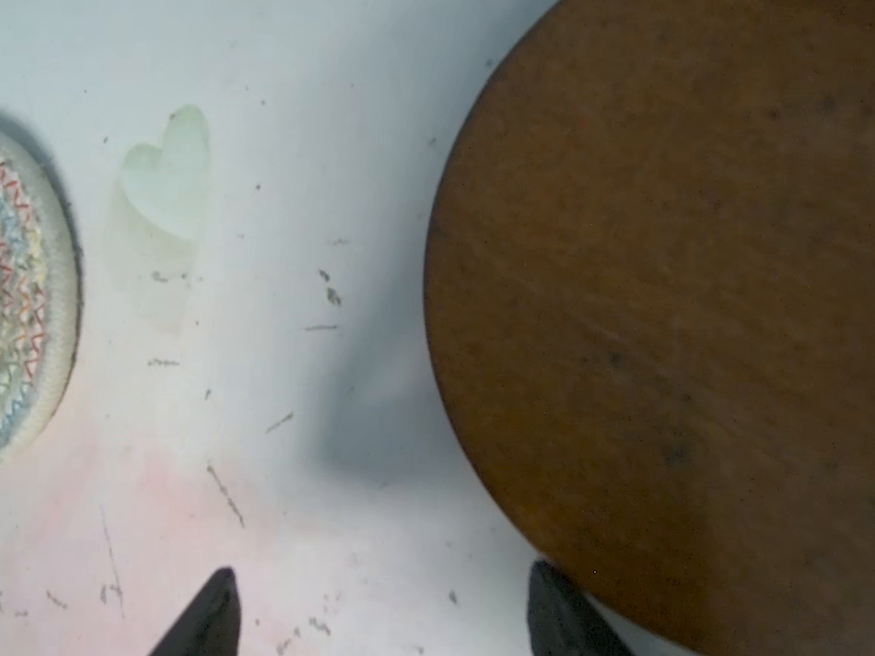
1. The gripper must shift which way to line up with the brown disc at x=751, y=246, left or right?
Right, no doubt.
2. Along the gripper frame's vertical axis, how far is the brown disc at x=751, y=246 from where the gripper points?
You'd move 0.062 metres up.
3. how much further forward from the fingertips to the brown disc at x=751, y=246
Approx. 0.009 metres.
